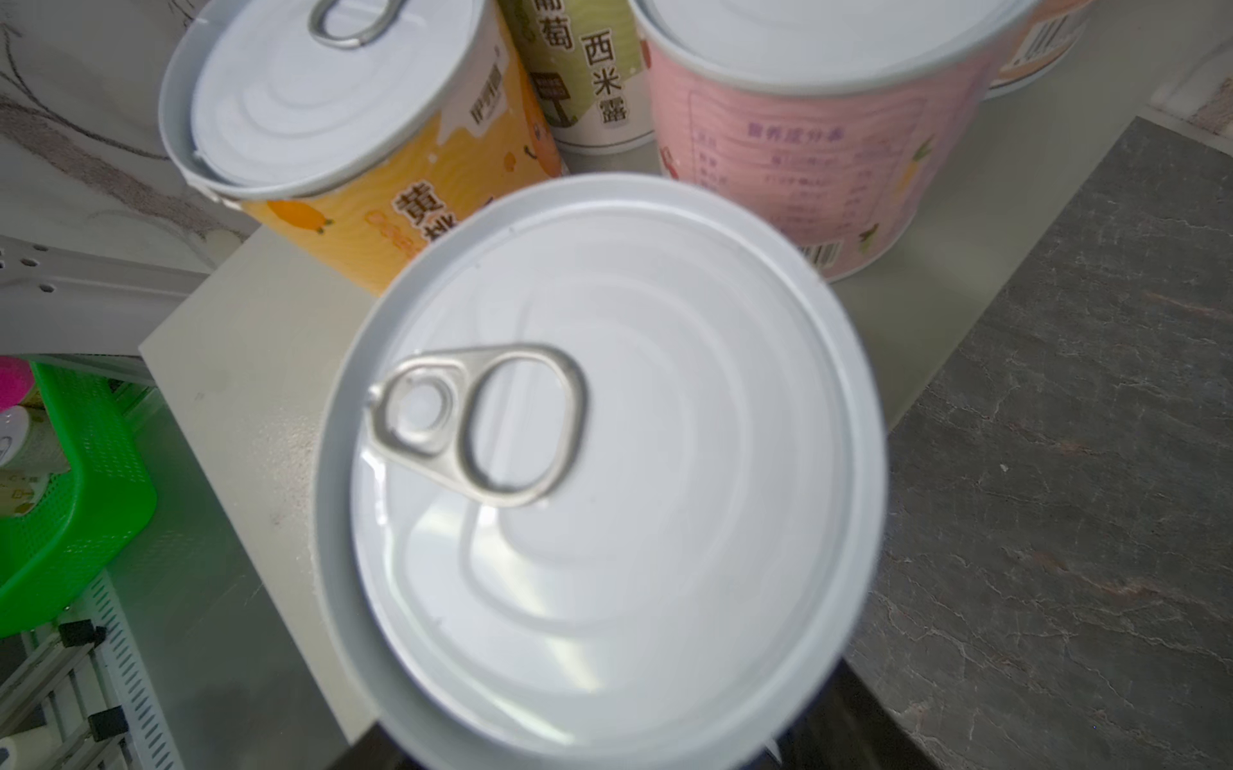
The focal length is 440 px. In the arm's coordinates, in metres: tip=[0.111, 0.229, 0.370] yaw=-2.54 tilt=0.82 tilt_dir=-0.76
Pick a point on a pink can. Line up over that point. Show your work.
Pink can: pixel (815, 102)
Going straight down, the gripper lands at: (708, 550)
Gap right in the image ≈ 0.040 m
Gap up in the image ≈ 0.077 m
Image right, in the arm's axes = (cos(yaw), sin(yaw)) = (cos(-2.54), sin(-2.54)) = (-0.824, -0.566)
Image up, in the arm's axes = (-sin(yaw), cos(yaw)) = (0.566, -0.824)
Move = gap right * image right + gap up * image up = 0.040 * (-0.824, -0.566) + 0.077 * (0.566, -0.824) = (0.011, -0.086) m
New position = tip + move = (0.111, 0.229) + (0.011, -0.086) = (0.122, 0.143) m
Distance to move = sqrt(0.011^2 + (-0.086)^2) = 0.087 m
Already lined up (within 0.02 m)? 0.087 >= 0.02, so no
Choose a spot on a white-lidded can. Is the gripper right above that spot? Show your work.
White-lidded can: pixel (695, 383)
Going straight down, the gripper lands at: (708, 550)
Gap right in the image ≈ 0.019 m (as if seen from straight overhead; perspective puts the point's pixel left of the landing spot)
Gap up in the image ≈ 0.036 m
Image right, in the arm's axes = (cos(yaw), sin(yaw)) = (cos(-2.54), sin(-2.54)) = (-0.824, -0.566)
Image up, in the arm's axes = (-sin(yaw), cos(yaw)) = (0.566, -0.824)
Move = gap right * image right + gap up * image up = 0.019 * (-0.824, -0.566) + 0.036 * (0.566, -0.824) = (0.005, -0.040) m
New position = tip + move = (0.111, 0.229) + (0.005, -0.040) = (0.116, 0.189) m
Distance to move = sqrt(0.005^2 + (-0.040)^2) = 0.040 m
Lined up (within 0.02 m)? 0.040 >= 0.02, so no
